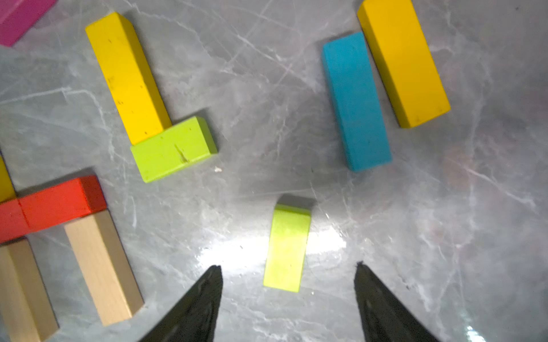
| the lime block width estimate | 2.9 cm |
| distance from camera to the lime block | 15.1 cm |
